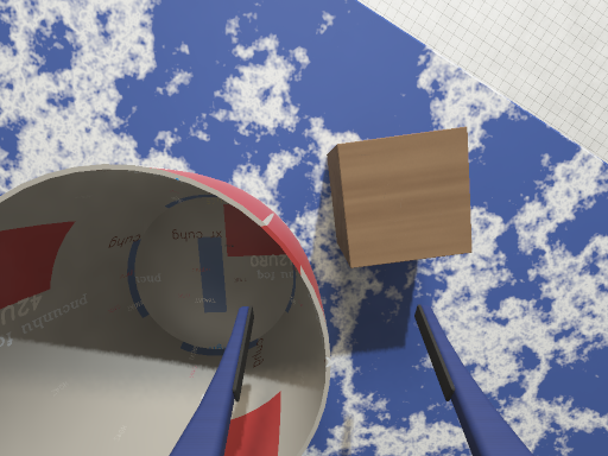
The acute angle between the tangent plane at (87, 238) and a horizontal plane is 80 deg.
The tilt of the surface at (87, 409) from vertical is 4 deg.
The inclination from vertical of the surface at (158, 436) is 4 deg.
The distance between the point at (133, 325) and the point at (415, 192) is 0.183 m.
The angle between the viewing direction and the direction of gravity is 9 deg.
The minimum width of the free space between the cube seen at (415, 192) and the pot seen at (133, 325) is 0.017 m.
